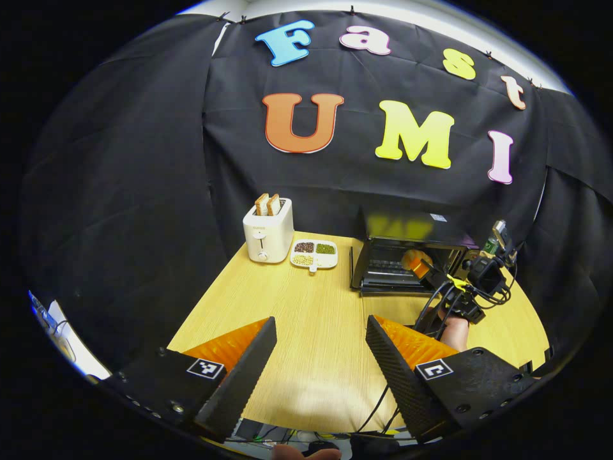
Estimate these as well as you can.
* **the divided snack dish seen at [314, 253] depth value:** 68.0 centimeters
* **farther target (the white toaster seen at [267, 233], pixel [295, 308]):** the white toaster seen at [267, 233]
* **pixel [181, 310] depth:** 75.9 centimeters
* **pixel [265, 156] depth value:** 76.6 centimeters
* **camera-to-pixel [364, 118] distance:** 68.5 centimeters
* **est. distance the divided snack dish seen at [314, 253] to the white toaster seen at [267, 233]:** 19.3 centimeters
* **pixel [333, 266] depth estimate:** 62.7 centimeters
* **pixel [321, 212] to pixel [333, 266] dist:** 32.8 centimeters
